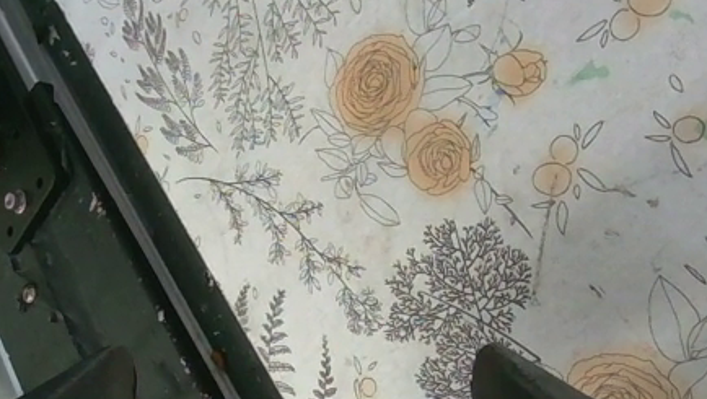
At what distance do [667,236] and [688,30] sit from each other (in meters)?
0.062

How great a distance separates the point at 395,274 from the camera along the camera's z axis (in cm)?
26.6

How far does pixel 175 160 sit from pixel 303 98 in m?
0.080

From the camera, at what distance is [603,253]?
226 millimetres

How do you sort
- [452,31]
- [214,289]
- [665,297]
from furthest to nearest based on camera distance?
[214,289] > [452,31] > [665,297]

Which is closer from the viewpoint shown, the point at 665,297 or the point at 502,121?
the point at 665,297

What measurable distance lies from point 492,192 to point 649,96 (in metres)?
0.056

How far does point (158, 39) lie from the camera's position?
355mm

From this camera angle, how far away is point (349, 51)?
289 mm

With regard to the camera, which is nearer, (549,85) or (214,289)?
(549,85)

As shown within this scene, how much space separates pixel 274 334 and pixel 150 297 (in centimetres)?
8.0

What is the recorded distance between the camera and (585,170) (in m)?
0.232

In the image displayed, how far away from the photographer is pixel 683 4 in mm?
223

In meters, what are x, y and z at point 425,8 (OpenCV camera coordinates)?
(0.026, -0.070, 0.272)

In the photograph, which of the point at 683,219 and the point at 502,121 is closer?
the point at 683,219

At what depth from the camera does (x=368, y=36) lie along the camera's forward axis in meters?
0.285

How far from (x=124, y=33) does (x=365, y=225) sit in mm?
185

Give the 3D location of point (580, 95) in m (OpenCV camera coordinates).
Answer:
(0.073, -0.033, 0.236)

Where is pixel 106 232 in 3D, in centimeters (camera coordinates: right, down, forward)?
(-12.9, 1.7, 36.1)

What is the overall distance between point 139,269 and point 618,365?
22.9cm

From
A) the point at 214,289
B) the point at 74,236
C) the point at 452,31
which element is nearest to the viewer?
the point at 452,31

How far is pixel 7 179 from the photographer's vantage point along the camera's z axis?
16.06 inches

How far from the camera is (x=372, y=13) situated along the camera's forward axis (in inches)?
11.22
